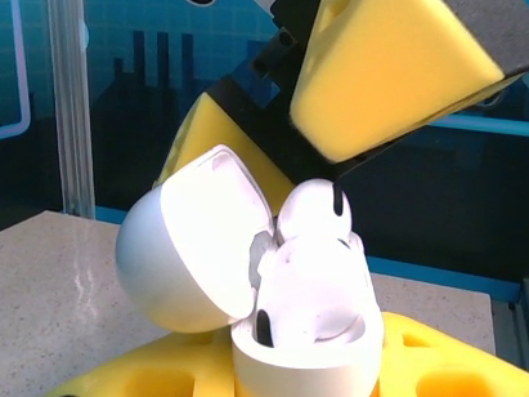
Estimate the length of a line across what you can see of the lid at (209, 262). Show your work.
True size ~ 2.1 cm
Edges: (156, 187), (247, 316)
Size in the image = sqrt((247 - 156)**2 + (316 - 187)**2) = 158 px
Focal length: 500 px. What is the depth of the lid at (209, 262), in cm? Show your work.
Depth = focal length * true size / size in the image = 500 * 2.1 / 158 = 6.6 cm
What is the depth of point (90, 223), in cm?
79.4
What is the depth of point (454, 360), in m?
0.071
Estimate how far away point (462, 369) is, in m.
0.069
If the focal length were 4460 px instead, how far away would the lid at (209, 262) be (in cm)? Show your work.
Depth = focal length * true size / size in the image = 4460 * 2.1 / 158 = 59.3 cm
